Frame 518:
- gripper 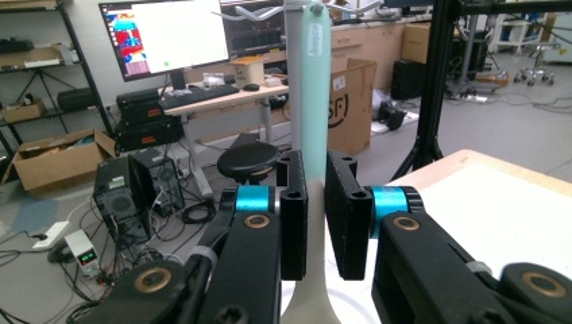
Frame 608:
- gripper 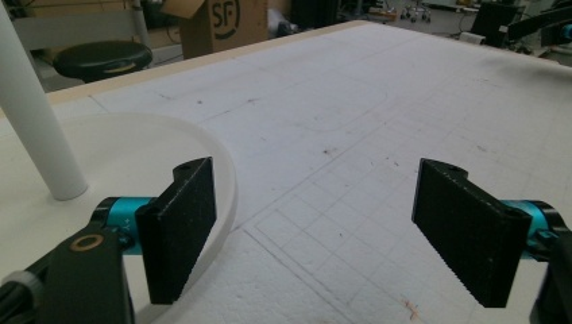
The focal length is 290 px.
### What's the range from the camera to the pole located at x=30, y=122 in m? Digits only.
0.15

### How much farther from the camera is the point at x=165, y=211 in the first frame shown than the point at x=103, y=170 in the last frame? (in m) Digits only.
1.47

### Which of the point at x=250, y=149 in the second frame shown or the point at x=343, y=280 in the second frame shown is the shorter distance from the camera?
point at x=343, y=280 in the second frame shown

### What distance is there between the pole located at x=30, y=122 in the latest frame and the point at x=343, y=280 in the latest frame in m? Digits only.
0.18

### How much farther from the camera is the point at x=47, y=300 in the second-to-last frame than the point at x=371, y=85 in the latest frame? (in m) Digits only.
0.92

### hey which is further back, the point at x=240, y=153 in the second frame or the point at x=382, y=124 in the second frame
point at x=382, y=124 in the second frame

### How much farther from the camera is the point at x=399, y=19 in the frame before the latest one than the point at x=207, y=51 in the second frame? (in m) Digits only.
1.64

